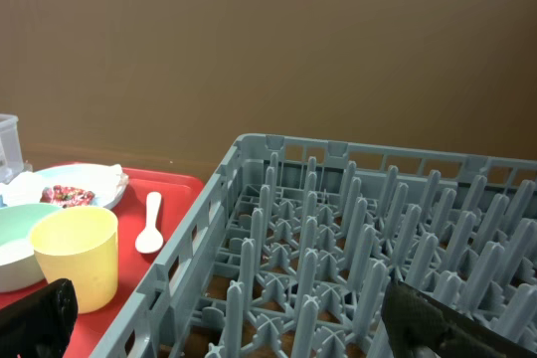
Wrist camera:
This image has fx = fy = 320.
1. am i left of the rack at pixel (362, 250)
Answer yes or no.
yes
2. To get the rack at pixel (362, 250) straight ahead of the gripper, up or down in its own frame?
down
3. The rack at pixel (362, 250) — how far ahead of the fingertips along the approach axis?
18.1 centimeters
